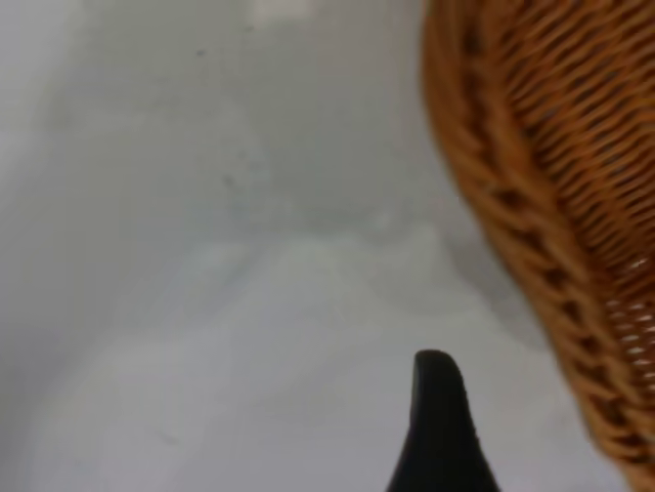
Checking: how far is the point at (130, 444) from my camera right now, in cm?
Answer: It's 26.5 cm away.
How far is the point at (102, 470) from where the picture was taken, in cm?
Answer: Roughly 26.9 cm.
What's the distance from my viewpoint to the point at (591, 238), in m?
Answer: Maybe 0.249 m.
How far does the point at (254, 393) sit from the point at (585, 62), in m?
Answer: My estimate is 0.181 m.
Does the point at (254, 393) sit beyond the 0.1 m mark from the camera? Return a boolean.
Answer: true
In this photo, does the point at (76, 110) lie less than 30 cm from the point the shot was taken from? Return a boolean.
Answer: true
